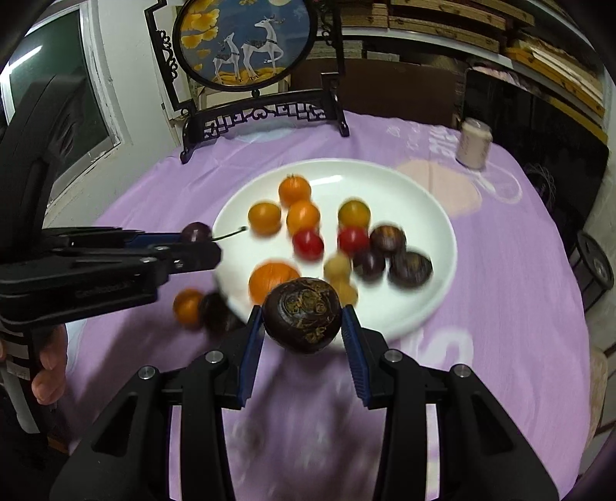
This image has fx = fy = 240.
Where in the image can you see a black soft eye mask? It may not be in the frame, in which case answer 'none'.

none

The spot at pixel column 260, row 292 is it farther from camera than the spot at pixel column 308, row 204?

no

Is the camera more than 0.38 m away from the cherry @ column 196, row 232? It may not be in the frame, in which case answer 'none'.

no

